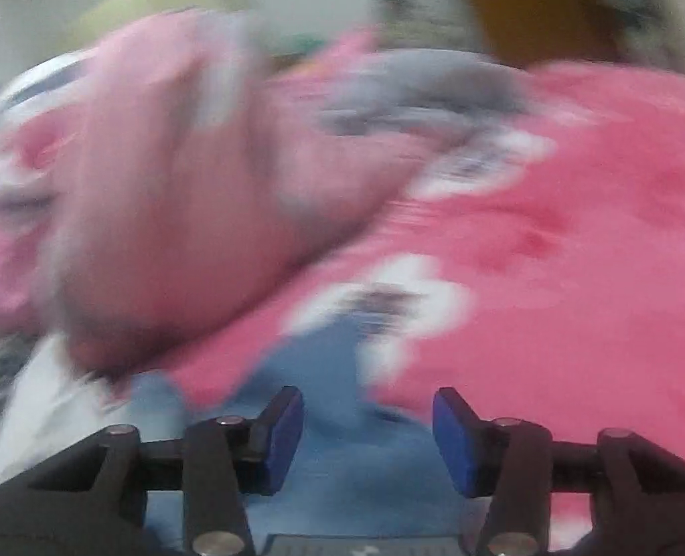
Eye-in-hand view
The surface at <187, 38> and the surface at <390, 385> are 59 cm apart.
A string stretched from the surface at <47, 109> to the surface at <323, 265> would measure 51 cm.
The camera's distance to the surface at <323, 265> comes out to 74 cm.
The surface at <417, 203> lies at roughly 76 cm from the camera.
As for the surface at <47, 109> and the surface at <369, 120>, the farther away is the surface at <369, 120>.
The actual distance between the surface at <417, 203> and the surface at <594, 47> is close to 205 cm.
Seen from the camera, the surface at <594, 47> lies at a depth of 210 cm.
